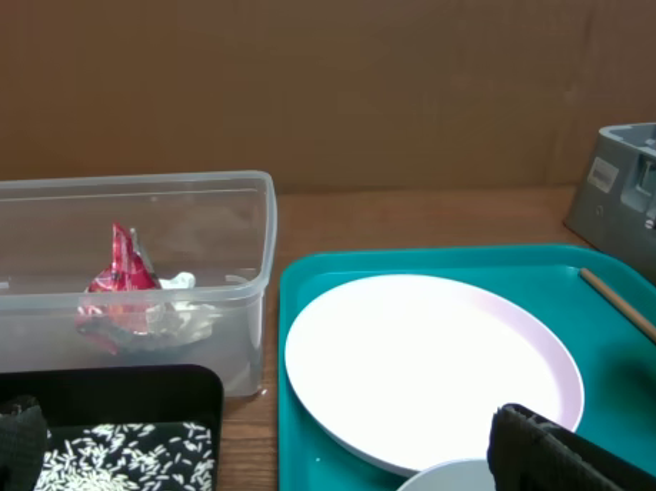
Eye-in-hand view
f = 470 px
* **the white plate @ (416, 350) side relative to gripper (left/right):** right
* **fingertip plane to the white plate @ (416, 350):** 0.204 meters
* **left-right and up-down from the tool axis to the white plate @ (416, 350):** right 0.107 meters and down 0.137 meters
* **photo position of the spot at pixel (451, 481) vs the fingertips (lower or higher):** lower
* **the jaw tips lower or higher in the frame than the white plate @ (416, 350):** lower
